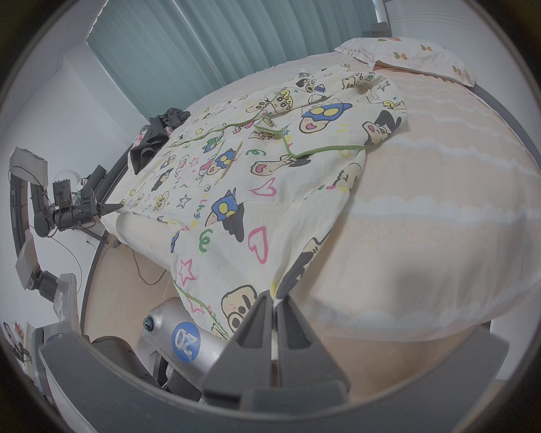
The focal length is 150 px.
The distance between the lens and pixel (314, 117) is 126 mm.
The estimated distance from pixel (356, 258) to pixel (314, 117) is 133 mm.
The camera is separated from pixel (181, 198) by 186 mm.
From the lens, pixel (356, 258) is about 83 mm away.
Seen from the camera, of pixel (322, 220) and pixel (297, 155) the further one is pixel (297, 155).
